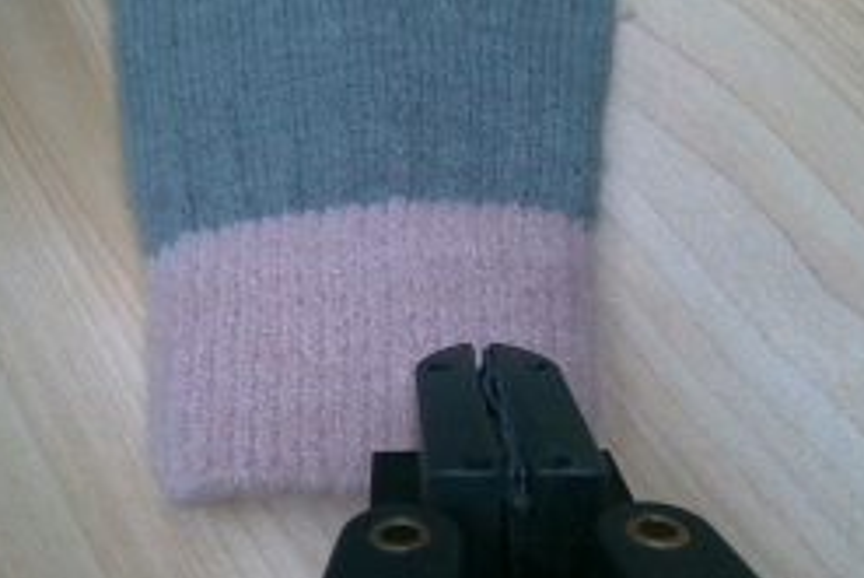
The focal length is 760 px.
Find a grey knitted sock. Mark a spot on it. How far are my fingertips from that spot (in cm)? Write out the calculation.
Where the fingertips would meet: pixel (475, 398), depth ~ 11.2 cm
Grey knitted sock: pixel (362, 71), depth ~ 15.6 cm
Forward = object depth - fingertip depth = 15.6 - 11.2 = 4.4 cm
Right of the fingertips ~ -2.0 cm
Down from the fingertips ~ -6.4 cm
Straight-line distance = sqrt(forward**2 + right**2 + down**2) = sqrt(4.4**2 + (-2.0)**2 + (-6.4)**2) = 8.0 cm
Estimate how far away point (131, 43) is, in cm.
16.6
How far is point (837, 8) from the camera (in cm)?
15.5
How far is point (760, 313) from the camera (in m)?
0.144
